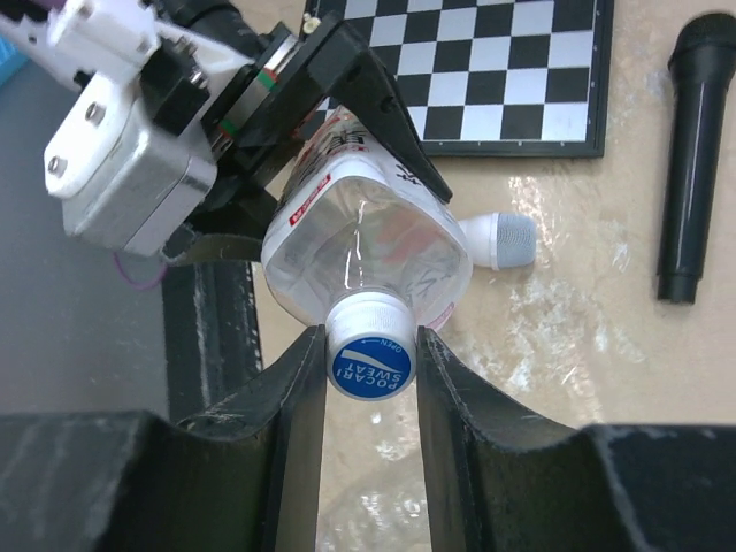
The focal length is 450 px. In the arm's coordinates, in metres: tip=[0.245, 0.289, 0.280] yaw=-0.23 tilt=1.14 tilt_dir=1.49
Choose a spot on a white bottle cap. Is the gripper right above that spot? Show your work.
White bottle cap: at (372, 327)
Where the gripper would land: (469, 372)
Error right in the image ≈ 0.005 m, ignoring height (the point only appears left of the landing spot because of the viewpoint)
Error up in the image ≈ 0.001 m
Image right, in the arm's axes = (cos(yaw), sin(yaw)) = (cos(-0.23), sin(-0.23)) = (0.974, -0.228)
Image up, in the arm's axes = (-sin(yaw), cos(yaw)) = (0.228, 0.974)
Move = error right · image right + error up · image up = 0.005 · (0.974, -0.228) + 0.001 · (0.228, 0.974) = (0.005, 0.000) m
New position = tip + move = (0.245, 0.289) + (0.005, 0.000) = (0.250, 0.289) m
Length of the move = √(0.005² + 0.000²) = 0.005 m
Lined up (within 0.02 m)? 0.005 < 0.02, so yes
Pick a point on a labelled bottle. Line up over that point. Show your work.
Labelled bottle: at (366, 259)
Where the gripper would land: (469, 372)
Error right in the image ≈ -0.007 m
Error up in the image ≈ 0.030 m
Image right, in the arm's axes = (cos(yaw), sin(yaw)) = (cos(-0.23), sin(-0.23)) = (0.974, -0.228)
Image up, in the arm's axes = (-sin(yaw), cos(yaw)) = (0.228, 0.974)
Move = error right · image right + error up · image up = -0.007 · (0.974, -0.228) + 0.030 · (0.228, 0.974) = (0.000, 0.031) m
New position = tip + move = (0.245, 0.289) + (0.000, 0.031) = (0.245, 0.320) m
Length of the move = √(0.000² + 0.031²) = 0.031 m
Lined up to begin with (within 0.02 m)? 0.031 ≥ 0.02, so no
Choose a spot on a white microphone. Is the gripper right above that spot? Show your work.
White microphone: at (501, 238)
Where the gripper would land: (469, 372)
Error right in the image ≈ 0.036 m
Error up in the image ≈ 0.102 m
Image right, in the arm's axes = (cos(yaw), sin(yaw)) = (cos(-0.23), sin(-0.23)) = (0.974, -0.228)
Image up, in the arm's axes = (-sin(yaw), cos(yaw)) = (0.228, 0.974)
Move = error right · image right + error up · image up = 0.036 · (0.974, -0.228) + 0.102 · (0.228, 0.974) = (0.058, 0.091) m
New position = tip + move = (0.245, 0.289) + (0.058, 0.091) = (0.303, 0.380) m
Length of the move = √(0.058² + 0.091²) = 0.108 m
Lined up (within 0.02 m)? 0.108 ≥ 0.02, so no
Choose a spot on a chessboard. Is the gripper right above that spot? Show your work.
Chessboard: at (501, 77)
Where the gripper would land: (469, 372)
Error right in the image ≈ 0.045 m
Error up in the image ≈ 0.264 m
Image right, in the arm's axes = (cos(yaw), sin(yaw)) = (cos(-0.23), sin(-0.23)) = (0.974, -0.228)
Image up, in the arm's axes = (-sin(yaw), cos(yaw)) = (0.228, 0.974)
Move = error right · image right + error up · image up = 0.045 · (0.974, -0.228) + 0.264 · (0.228, 0.974) = (0.104, 0.247) m
New position = tip + move = (0.245, 0.289) + (0.104, 0.247) = (0.349, 0.536) m
Length of the move = √(0.104² + 0.247²) = 0.268 m
Lined up (within 0.02 m)? 0.268 ≥ 0.02, so no
